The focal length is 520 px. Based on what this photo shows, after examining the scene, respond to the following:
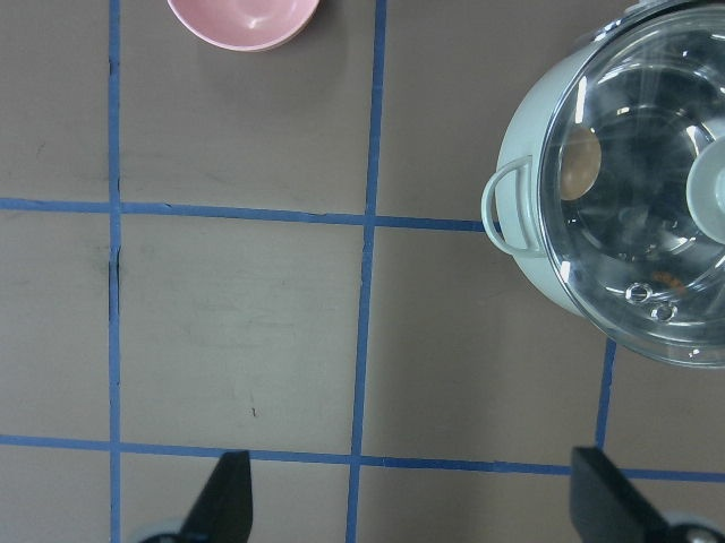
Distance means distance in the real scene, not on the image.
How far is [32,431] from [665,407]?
2.062ft

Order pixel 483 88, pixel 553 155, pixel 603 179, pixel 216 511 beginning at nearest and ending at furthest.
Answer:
pixel 216 511 → pixel 553 155 → pixel 603 179 → pixel 483 88

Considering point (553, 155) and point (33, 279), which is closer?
point (553, 155)

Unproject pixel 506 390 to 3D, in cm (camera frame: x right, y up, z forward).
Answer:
(13.6, -11.8, 51.3)

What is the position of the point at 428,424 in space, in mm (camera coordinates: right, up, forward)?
(60, -153, 518)

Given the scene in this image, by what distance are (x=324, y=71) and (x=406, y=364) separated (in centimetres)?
28.6

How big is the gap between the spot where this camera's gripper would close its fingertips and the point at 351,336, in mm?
348

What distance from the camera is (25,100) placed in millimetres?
483

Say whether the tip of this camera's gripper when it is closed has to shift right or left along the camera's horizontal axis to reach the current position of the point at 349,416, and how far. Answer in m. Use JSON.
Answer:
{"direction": "left", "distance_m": 0.030}

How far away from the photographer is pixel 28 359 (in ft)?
1.682

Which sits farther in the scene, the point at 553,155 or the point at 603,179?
the point at 603,179

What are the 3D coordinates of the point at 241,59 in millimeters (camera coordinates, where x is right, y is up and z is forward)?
(-114, 193, 477)

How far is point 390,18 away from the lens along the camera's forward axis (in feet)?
1.548

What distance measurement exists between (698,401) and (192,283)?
50.6 cm

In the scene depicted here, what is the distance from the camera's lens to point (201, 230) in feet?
1.629

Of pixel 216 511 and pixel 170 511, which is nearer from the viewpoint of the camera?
pixel 216 511

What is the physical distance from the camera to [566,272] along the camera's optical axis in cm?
37.2

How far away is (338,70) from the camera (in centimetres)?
47.8

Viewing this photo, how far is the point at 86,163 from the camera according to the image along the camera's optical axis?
49.0 cm

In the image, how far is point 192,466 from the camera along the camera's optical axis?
0.525 metres

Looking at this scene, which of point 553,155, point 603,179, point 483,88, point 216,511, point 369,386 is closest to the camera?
point 216,511

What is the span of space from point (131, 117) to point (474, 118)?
316 mm

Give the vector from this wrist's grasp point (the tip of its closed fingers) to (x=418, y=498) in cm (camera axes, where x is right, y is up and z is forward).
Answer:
(3.9, -17.1, 36.6)

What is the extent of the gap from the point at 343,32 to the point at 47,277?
1.196ft

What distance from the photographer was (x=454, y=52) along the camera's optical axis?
1.560 ft

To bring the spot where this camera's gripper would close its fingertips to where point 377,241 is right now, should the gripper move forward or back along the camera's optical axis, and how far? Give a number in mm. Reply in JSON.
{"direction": "forward", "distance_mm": 336}

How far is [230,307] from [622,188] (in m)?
0.367
